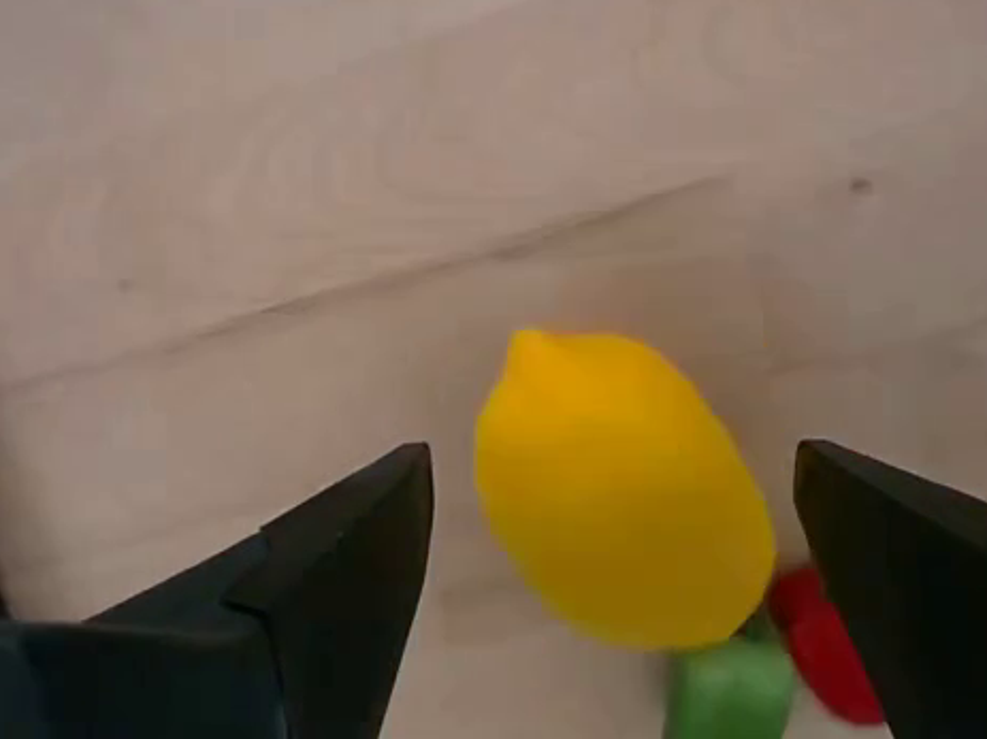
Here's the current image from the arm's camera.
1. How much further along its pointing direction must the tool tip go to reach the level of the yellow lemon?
0.3 inches
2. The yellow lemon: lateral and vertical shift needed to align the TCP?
0.1 inches to the right; 0.2 inches down
